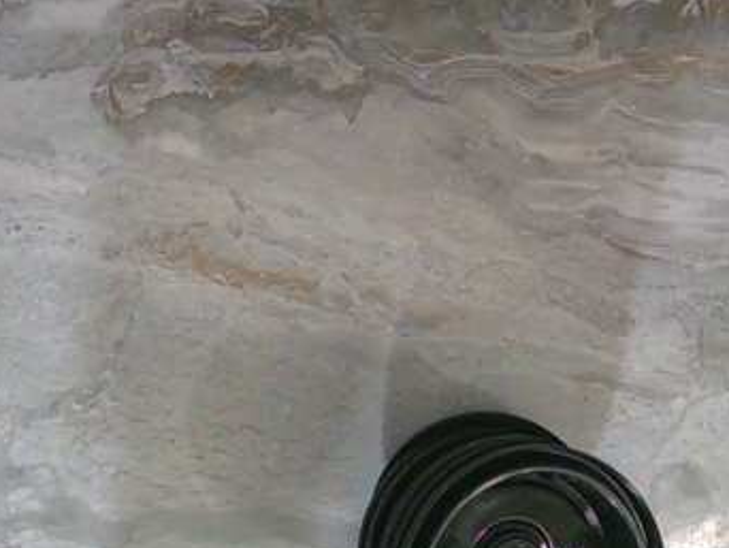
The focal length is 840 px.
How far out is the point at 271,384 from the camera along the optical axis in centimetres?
33.5

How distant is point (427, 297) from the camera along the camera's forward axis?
0.341 m

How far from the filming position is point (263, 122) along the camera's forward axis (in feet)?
1.114

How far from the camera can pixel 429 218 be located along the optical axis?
0.342 metres

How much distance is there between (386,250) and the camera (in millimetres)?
341

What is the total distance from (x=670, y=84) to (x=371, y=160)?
13.3 centimetres

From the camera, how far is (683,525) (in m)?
0.344

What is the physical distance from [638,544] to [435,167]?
0.545 ft

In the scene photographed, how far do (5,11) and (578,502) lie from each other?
27.9 centimetres

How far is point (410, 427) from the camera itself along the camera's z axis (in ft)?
1.109

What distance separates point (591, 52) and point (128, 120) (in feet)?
0.626

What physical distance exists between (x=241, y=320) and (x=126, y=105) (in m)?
0.095

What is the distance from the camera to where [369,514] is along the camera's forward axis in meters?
0.294

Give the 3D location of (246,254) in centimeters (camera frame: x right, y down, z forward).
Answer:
(-4.6, -0.7, 33.7)

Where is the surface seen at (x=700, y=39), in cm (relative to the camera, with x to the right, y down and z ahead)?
(14.6, -10.2, 35.4)

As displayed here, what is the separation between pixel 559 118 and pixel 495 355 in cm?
10.3

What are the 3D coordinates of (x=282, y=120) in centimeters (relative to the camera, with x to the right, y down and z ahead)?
(-3.2, -6.1, 34.0)

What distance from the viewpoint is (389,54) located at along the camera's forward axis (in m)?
0.344
